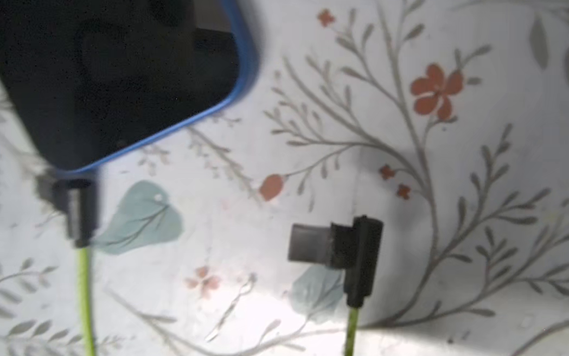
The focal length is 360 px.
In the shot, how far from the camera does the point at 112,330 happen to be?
0.14 metres

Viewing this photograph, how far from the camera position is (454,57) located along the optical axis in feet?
0.28

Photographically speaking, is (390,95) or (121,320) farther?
(121,320)

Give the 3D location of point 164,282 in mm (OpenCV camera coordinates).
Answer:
(-37, 31, 125)

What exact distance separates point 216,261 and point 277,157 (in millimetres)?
37

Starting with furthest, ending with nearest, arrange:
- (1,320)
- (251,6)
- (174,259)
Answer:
1. (1,320)
2. (174,259)
3. (251,6)

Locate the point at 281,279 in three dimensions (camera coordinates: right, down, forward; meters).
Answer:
(0.000, 0.028, 0.112)

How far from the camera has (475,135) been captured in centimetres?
8.6

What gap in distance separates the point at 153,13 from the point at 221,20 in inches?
0.72

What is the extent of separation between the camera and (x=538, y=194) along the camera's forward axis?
3.29 inches

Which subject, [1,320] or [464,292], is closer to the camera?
[464,292]

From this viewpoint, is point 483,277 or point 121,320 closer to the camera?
point 483,277

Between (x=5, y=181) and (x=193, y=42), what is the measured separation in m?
0.08

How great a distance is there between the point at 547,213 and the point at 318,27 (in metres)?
0.07

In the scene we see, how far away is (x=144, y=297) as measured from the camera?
0.13 meters

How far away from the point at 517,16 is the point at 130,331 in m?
0.14

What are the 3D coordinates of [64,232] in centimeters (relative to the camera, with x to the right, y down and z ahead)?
(-6.9, 1.7, 13.3)

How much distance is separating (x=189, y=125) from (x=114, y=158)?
0.03 m

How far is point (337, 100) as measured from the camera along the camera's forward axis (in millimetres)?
96

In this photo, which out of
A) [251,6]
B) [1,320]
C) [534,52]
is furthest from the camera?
[1,320]

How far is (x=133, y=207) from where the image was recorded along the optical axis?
12.3 centimetres

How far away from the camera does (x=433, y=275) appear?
0.10 metres

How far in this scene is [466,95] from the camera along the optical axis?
0.279 feet
